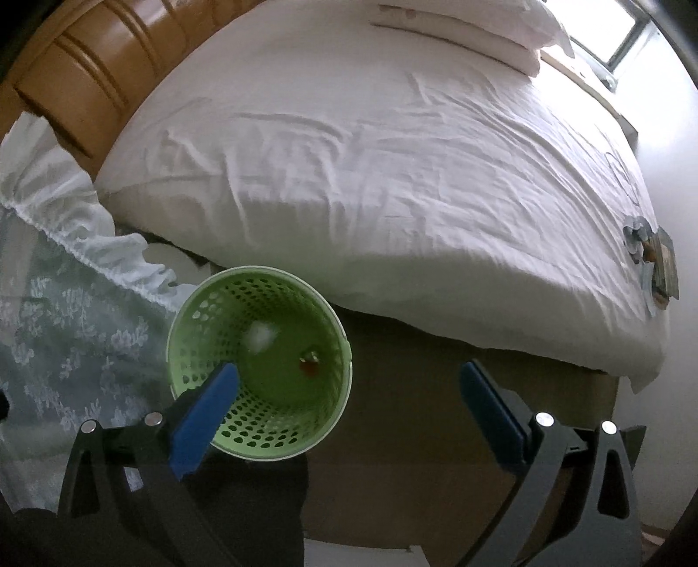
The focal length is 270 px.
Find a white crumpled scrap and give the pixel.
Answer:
[261, 335]

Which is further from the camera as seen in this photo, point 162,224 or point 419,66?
point 419,66

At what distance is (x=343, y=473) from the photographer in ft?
2.178

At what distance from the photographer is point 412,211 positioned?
39.8cm

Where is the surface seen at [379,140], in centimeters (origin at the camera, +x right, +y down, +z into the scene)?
(5.9, -27.3, 44.3)

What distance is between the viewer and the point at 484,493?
651mm

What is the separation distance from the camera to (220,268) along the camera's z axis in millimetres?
491

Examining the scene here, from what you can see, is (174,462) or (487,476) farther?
(487,476)

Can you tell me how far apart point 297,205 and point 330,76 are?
389 mm

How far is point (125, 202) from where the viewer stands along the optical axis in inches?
16.22

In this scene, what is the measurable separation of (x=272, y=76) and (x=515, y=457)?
752mm

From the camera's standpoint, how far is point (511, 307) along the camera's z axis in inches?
16.80

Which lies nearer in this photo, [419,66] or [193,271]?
[193,271]

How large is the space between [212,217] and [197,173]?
10.4cm

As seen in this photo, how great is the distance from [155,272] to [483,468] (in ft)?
3.459

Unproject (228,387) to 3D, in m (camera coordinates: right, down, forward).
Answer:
(-0.054, 0.045, 0.107)

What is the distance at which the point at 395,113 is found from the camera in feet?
1.527

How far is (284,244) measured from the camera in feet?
1.346
